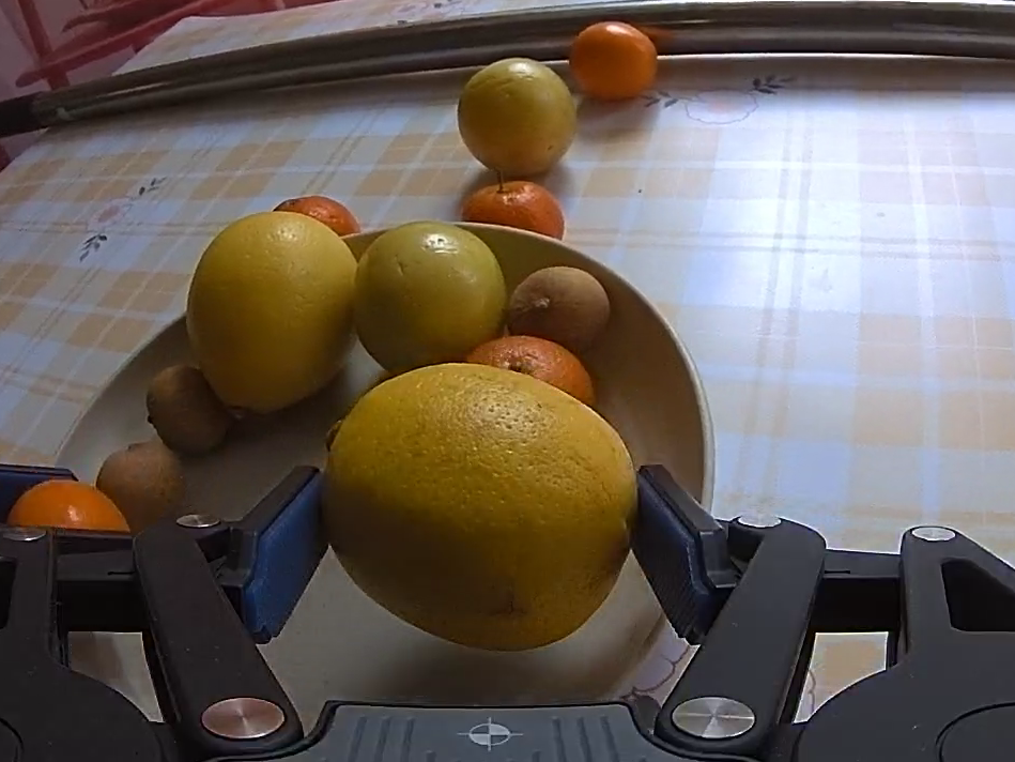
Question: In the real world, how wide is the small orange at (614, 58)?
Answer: Roughly 3.9 cm.

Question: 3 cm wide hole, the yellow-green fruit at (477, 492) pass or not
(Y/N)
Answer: N

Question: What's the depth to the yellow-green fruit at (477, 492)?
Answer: About 11.6 cm from the camera.

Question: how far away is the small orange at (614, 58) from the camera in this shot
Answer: Roughly 33.2 cm from the viewpoint.

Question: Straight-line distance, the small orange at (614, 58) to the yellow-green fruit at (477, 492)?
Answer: Just about 25.9 cm.

